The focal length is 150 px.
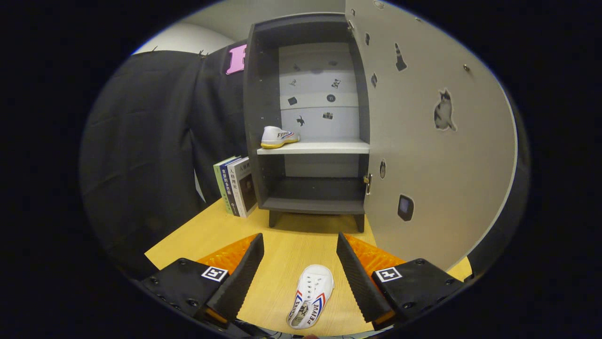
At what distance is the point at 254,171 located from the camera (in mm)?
416

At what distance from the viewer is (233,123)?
773 mm

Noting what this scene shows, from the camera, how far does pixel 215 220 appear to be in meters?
0.53

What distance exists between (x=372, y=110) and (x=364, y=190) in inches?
12.44

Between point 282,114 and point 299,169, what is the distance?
0.30m

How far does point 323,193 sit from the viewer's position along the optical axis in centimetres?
51.2

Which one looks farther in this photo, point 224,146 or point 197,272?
point 224,146

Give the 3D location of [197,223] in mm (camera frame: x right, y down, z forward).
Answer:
(-448, 229, 502)

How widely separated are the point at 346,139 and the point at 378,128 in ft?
0.98

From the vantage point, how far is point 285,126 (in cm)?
64.0

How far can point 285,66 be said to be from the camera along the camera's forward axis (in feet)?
1.75

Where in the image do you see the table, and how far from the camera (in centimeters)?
(291, 245), 41.4 centimeters

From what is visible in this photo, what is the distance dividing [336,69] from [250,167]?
1.943ft

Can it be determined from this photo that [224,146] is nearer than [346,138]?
No

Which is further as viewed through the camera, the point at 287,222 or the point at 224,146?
the point at 224,146

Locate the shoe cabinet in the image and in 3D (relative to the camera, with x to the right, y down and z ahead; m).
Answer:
(310, 126), at (0.025, -0.238, 0.626)

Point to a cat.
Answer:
(444, 110)

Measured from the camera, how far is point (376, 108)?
278mm

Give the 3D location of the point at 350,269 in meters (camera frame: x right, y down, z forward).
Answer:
(0.035, 0.084, 0.096)

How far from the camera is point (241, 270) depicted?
0.08 metres
